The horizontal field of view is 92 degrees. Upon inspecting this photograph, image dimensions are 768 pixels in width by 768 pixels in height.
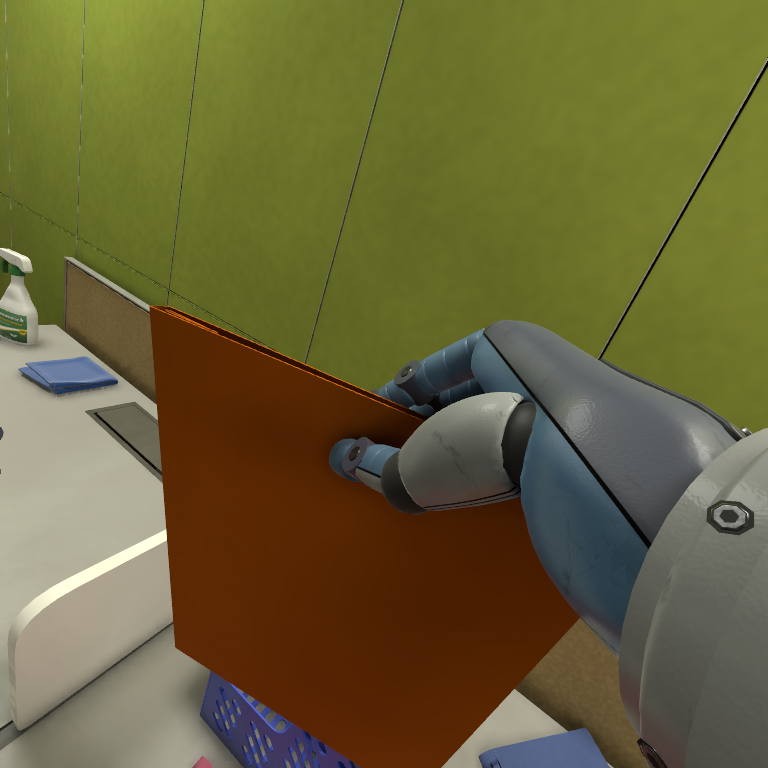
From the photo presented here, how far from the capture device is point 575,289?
1.839 ft

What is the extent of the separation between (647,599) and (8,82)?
2172mm

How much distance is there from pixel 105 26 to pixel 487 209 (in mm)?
1225

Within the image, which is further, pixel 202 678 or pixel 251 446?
pixel 202 678

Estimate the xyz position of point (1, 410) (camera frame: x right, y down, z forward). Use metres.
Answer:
(-0.893, 0.062, 0.858)

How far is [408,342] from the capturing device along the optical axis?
27.96 inches

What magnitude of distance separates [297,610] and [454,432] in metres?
0.193

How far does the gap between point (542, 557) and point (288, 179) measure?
2.923ft

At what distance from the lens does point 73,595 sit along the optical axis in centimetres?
39.8

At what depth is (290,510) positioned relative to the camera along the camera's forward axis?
183 millimetres

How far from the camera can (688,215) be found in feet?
1.590

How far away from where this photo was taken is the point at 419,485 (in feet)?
0.305

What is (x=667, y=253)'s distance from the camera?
50.1 cm

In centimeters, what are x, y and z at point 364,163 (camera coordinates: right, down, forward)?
(-3.7, -41.8, 69.7)

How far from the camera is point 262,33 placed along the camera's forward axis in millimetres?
762

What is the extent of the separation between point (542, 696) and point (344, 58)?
1.221 metres

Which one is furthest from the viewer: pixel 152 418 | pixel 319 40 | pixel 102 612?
pixel 152 418

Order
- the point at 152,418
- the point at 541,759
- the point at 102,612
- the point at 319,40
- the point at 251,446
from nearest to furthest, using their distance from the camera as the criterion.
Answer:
the point at 251,446, the point at 102,612, the point at 541,759, the point at 319,40, the point at 152,418

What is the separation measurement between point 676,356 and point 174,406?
612 millimetres

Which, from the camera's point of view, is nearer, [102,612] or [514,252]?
[102,612]

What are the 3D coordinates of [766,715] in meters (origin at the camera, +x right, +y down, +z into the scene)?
(0.032, 0.028, 0.031)

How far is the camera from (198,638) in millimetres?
283

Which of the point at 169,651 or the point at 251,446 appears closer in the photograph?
the point at 251,446
